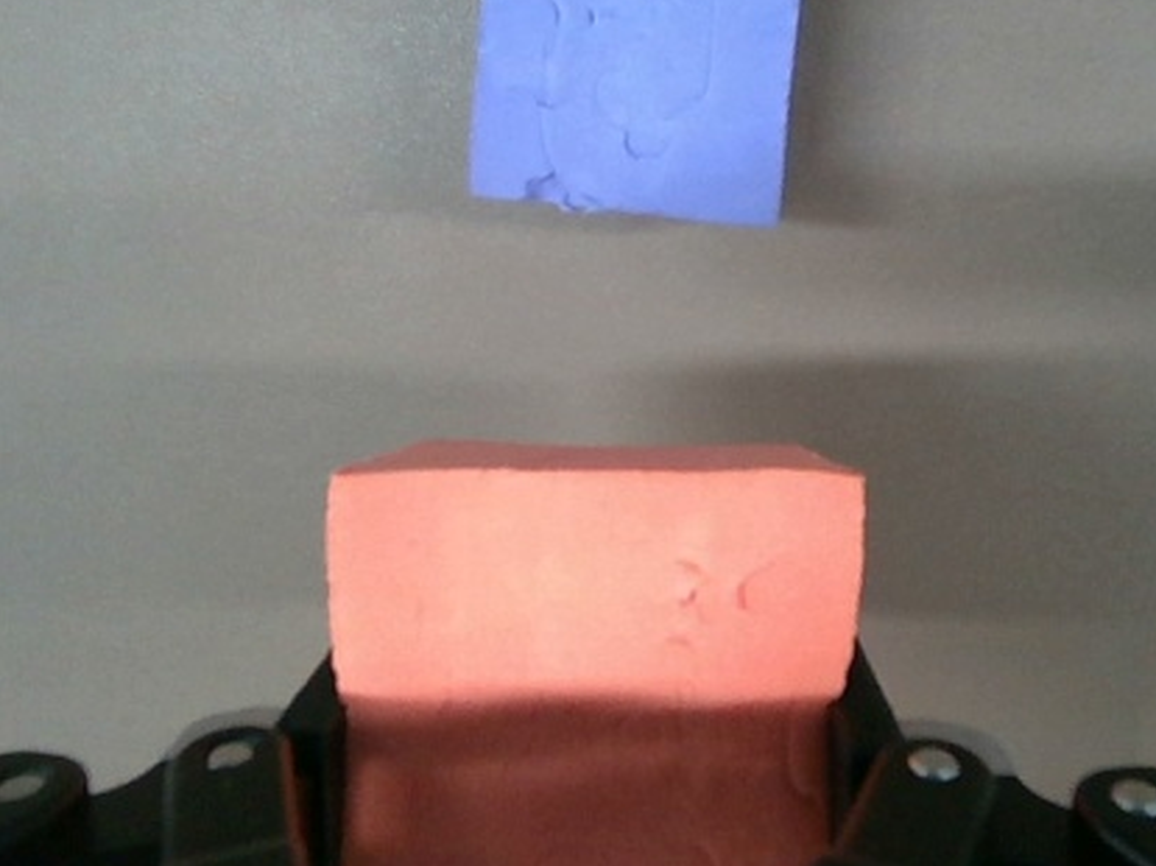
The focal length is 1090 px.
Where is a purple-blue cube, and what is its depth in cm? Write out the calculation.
Location: (638, 29)
Opposite edges: (480, 50), (792, 71)
Size in pixels = √((792 - 480)² + (71 - 50)²) = 313 px
True size ≈ 6.0 cm
Distance = focal length × true size / size in pixels = 1090 × 6.0 / 313 = 20.9 cm
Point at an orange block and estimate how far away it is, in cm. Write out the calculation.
Location: (593, 643)
Opposite edges: (342, 692), (836, 692)
Size in pixels = 836 - 342 = 494 px
True size ≈ 6.0 cm
Distance = focal length × true size / size in pixels = 1090 × 6.0 / 494 = 13.2 cm
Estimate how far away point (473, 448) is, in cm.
15.2
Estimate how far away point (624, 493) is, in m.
0.129
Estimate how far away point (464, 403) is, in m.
0.282
